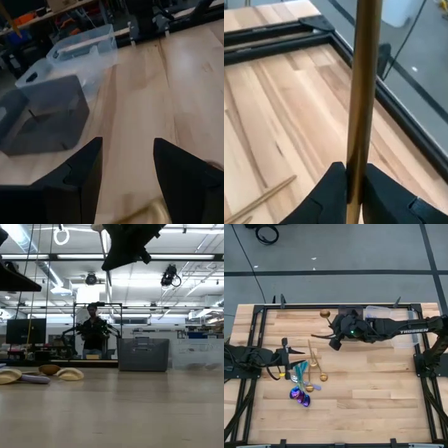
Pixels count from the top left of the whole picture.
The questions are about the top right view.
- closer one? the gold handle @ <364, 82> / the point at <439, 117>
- The gold handle @ <364, 82>.
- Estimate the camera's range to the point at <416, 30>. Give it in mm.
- Around 2361 millimetres.
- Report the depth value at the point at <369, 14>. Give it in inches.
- Around 3 inches.
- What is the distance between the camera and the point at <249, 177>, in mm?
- Around 368 millimetres.
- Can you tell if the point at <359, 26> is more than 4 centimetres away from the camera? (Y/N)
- Y.
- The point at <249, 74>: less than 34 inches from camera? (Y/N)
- Y.
